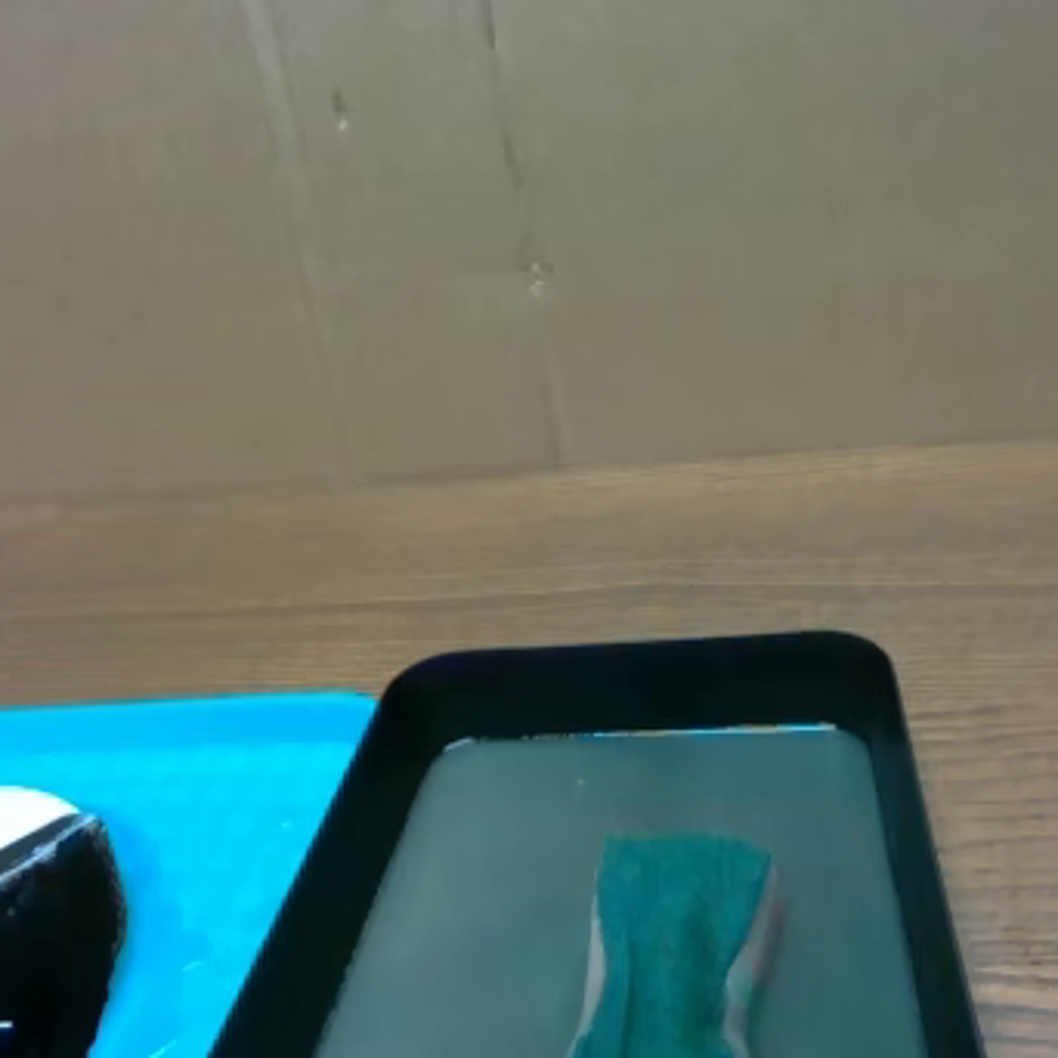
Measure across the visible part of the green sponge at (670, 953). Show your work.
Physical size ~ 4.4 cm
Endpoints: (595, 942), (754, 967)
Size in the image = sqrt((754 - 595)**2 + (967 - 942)**2) = 161 px
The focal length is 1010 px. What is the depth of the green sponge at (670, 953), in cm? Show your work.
Depth = focal length * physical size / size in the image = 1010 * 4.4 / 161 = 27.6 cm
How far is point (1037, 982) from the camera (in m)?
0.279
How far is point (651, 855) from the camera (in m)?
0.302
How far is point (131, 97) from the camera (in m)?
0.603
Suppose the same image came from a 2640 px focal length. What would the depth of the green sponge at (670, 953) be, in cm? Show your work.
Depth = focal length * physical size / size in the image = 2640 * 4.4 / 161 = 72.1 cm
